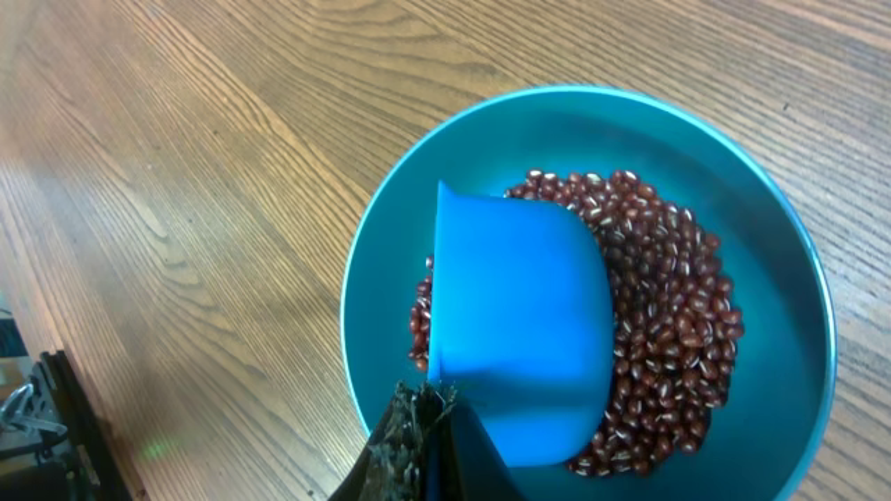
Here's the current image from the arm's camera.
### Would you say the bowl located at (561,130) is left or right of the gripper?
right

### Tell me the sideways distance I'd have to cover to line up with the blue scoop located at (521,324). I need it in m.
right: 0.019 m

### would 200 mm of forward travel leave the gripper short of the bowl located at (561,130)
no

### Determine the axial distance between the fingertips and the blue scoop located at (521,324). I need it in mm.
roughly 18 mm

